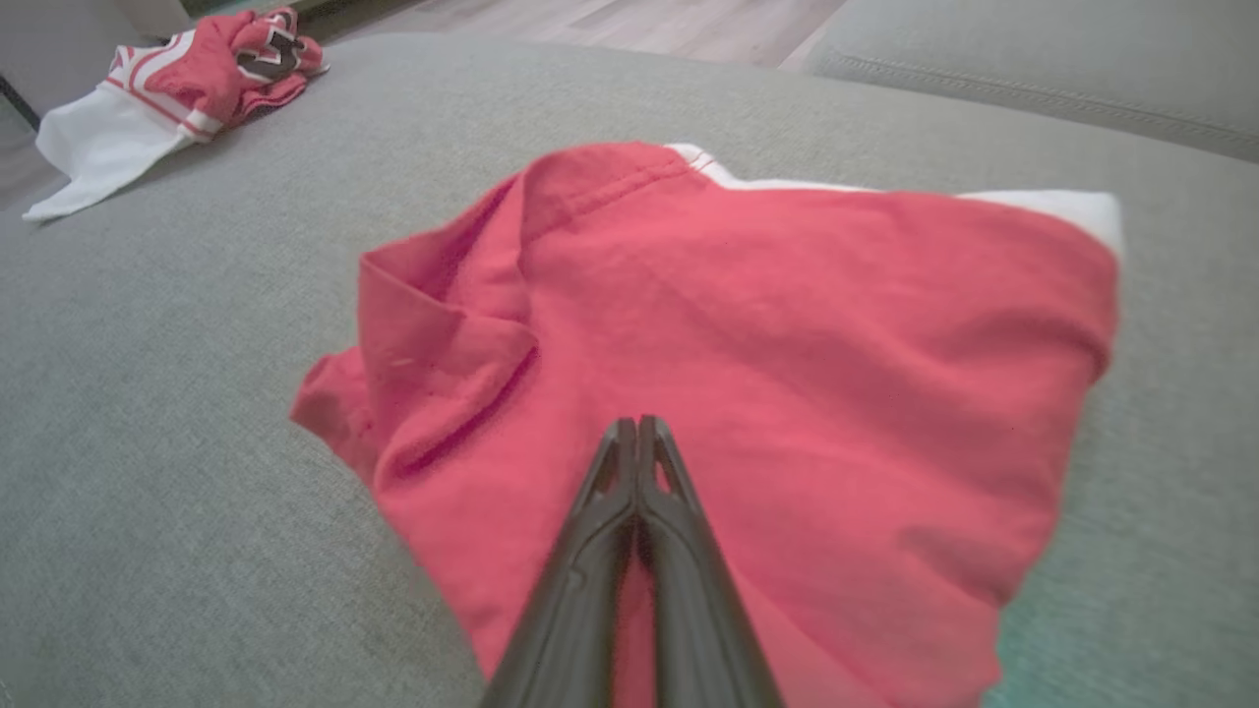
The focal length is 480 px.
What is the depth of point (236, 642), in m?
0.13
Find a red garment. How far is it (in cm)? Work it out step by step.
Location: (786, 314)
Endpoints: (303, 382), (1067, 459)
Size in pixels = sqrt((1067 - 303)^2 + (459 - 382)^2) = 768 px
Physical size ≈ 16.6 cm
Distance from the camera = focal length * physical size / size in pixels = 480 * 16.6 / 768 = 10.4 cm
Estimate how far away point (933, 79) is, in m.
0.40
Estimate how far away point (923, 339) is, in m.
0.10
